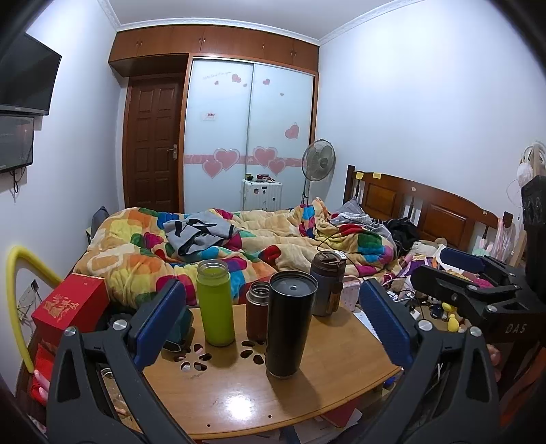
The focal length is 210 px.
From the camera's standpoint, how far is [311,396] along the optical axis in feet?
0.859

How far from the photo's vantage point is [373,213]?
1590mm

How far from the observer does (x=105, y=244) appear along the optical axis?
2.407 ft

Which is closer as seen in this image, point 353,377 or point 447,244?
point 353,377

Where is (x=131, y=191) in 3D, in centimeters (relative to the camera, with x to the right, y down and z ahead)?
(-195.1, -40.5, 240.1)

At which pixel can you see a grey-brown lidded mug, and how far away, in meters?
(326, 289), 0.451 meters

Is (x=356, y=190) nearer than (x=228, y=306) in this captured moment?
No

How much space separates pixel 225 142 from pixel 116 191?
5.492 feet

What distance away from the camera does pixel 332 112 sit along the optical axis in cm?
204.0

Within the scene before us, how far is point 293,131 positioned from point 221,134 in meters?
0.848

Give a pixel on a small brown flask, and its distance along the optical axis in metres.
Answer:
(257, 311), 0.366 metres

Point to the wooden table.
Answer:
[239, 406]

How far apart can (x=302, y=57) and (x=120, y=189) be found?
2.959 metres

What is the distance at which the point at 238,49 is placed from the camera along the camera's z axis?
1756mm

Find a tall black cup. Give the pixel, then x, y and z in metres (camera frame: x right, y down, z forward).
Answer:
[290, 323], at (0.023, 0.133, 0.251)

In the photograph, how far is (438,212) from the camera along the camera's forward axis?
1019 mm

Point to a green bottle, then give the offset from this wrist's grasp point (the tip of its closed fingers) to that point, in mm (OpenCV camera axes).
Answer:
(216, 302), offset (-98, 106, 203)

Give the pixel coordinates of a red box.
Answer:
(70, 306)

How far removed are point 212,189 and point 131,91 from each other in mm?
1899

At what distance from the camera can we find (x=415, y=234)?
1043 mm

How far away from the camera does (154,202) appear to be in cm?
255.5

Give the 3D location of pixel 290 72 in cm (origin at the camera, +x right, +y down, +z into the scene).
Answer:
(20.8, -179.1, 206.6)
